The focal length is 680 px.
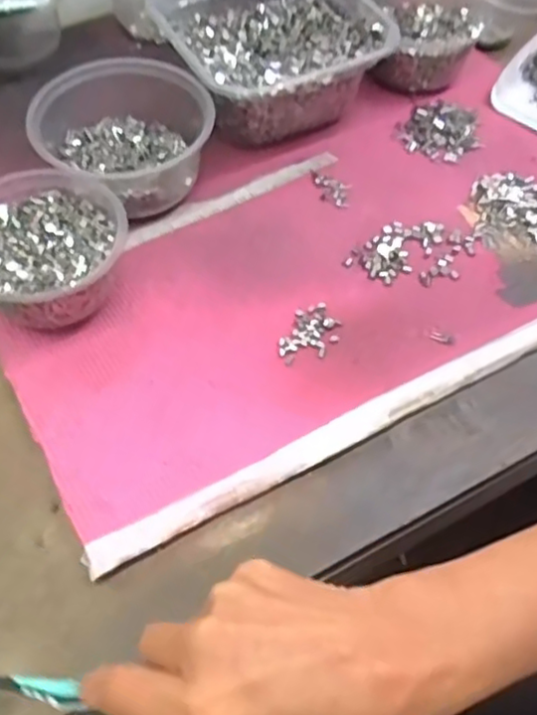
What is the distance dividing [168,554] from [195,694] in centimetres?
16.9

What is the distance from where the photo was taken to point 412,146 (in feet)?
1.928

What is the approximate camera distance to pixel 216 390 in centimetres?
45.1

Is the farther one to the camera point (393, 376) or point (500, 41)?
point (500, 41)

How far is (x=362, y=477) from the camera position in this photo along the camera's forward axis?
43.0 centimetres

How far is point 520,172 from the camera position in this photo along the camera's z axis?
22.46 inches

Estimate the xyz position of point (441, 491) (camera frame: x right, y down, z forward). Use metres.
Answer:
(0.109, 0.085, 0.430)

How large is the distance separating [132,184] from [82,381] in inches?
6.07

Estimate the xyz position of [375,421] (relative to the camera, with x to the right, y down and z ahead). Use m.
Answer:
(0.070, 0.042, 0.444)

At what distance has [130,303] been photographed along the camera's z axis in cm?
48.9

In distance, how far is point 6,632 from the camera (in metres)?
0.368

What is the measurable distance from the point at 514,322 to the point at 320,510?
203mm

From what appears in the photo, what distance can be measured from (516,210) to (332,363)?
0.686 feet

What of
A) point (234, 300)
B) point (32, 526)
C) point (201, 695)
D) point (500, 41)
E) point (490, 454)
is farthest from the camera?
point (500, 41)

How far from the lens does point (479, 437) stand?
0.450 meters

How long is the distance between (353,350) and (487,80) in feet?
1.079

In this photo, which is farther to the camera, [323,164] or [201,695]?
[323,164]

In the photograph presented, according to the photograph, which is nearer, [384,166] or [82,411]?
[82,411]

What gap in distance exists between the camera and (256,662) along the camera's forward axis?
0.236m

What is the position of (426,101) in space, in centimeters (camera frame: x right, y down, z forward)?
(14.0, -22.8, 61.7)

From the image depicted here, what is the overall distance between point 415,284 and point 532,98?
0.258m

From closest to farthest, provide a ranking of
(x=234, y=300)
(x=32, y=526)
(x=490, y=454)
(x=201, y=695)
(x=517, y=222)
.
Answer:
1. (x=201, y=695)
2. (x=32, y=526)
3. (x=490, y=454)
4. (x=234, y=300)
5. (x=517, y=222)

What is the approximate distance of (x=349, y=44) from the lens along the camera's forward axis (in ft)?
1.893
